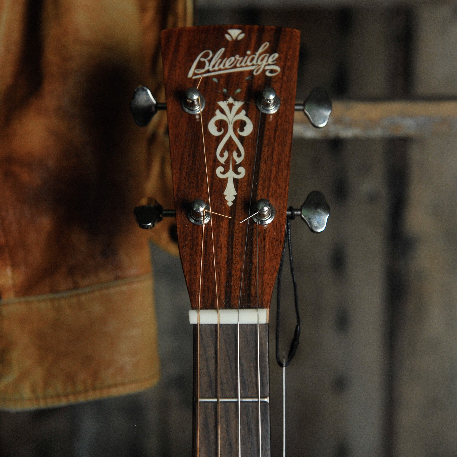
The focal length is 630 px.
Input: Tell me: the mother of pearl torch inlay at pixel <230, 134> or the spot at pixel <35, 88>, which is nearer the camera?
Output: That would be the mother of pearl torch inlay at pixel <230, 134>.
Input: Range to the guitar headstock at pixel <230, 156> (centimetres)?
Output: Close to 26.4 cm.
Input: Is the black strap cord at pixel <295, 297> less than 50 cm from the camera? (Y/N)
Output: Y.
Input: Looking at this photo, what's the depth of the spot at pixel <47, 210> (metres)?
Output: 0.305 m or so.
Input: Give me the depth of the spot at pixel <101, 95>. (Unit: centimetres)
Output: 31.0 cm.
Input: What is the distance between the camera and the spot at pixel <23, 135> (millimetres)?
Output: About 301 mm.
